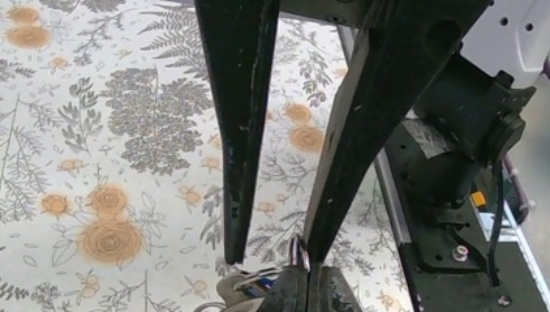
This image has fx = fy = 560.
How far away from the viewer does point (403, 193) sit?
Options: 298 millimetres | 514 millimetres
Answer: 514 millimetres
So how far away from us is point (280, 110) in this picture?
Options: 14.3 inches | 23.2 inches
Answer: 23.2 inches
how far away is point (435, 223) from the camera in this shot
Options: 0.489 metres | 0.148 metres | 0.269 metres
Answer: 0.489 metres
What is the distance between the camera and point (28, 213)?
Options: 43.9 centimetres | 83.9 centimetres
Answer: 43.9 centimetres
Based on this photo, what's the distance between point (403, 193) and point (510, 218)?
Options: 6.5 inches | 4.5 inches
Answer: 4.5 inches
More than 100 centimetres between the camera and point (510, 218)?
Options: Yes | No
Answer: No
